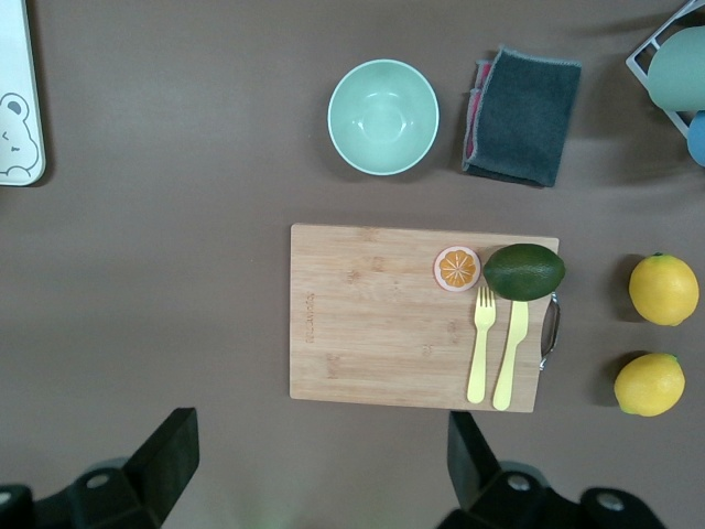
The axial distance from the jaws to the cutting board @ <375, 320> is 38.1cm.
For alignment with the cutting board @ <375, 320>, the direction of travel is right.
